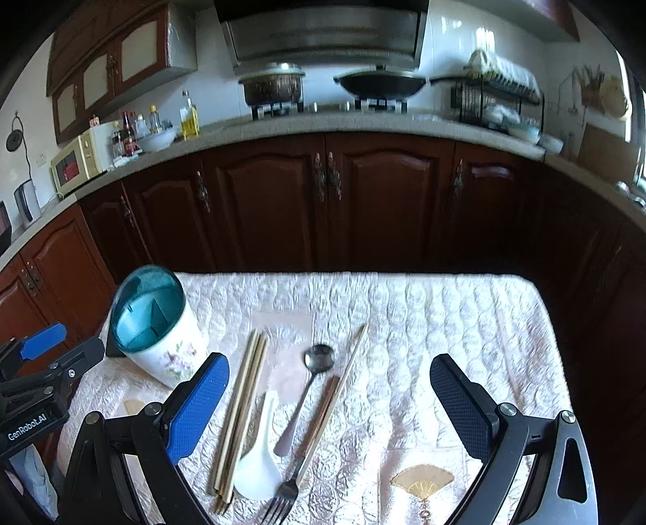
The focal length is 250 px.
What's the distance from my viewpoint to the surface at (330, 393)? Roughly is fine. Don't use digits.
Thirty-one centimetres
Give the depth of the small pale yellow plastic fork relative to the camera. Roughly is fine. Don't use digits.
No small pale yellow plastic fork visible
Does the photo show a metal spoon? Reply YES or NO.
YES
Let me check the distance from the surface at (468, 188) to the surface at (340, 171). Roughly is fine. Don't use digits.
Forty-five centimetres
Where in the image can you see a fork?
(299, 465)
Checking: how far is the white ceramic spoon from my camera right now? Roughly is fine. Don't use digits.
Twenty-four centimetres
Quick check: how far is the surface at (313, 354) from the single chopstick at pixel (342, 381)? Roughly is fine. Don't use digits.
Six centimetres
